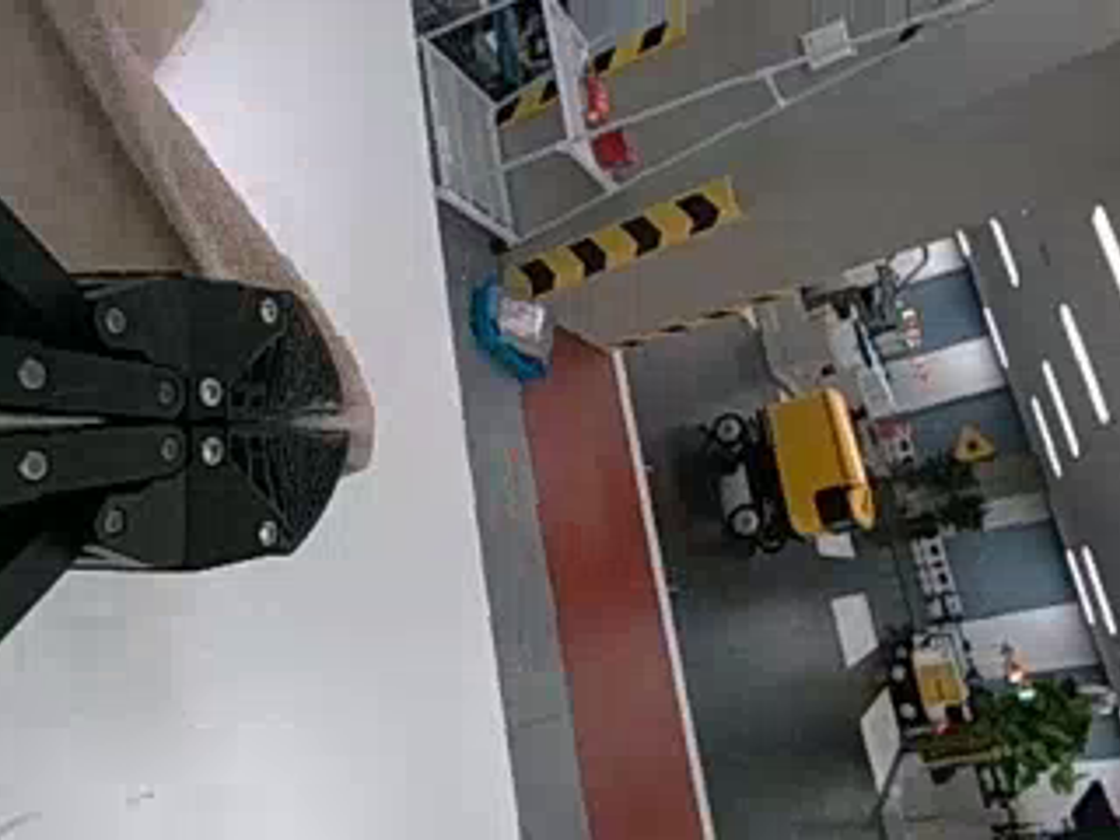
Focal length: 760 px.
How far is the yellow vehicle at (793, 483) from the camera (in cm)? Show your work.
True span ≈ 75.1 cm
Opposite edges: (773, 403), (807, 538)
Span in pixels = √((807 − 773)² + (538 − 403)²) = 139 px
Depth = focal length × true span / span in pixels = 760 × 75.1 / 139 = 410.6 cm
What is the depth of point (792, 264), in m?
2.655
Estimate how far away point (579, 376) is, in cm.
291.2
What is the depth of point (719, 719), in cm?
327.6
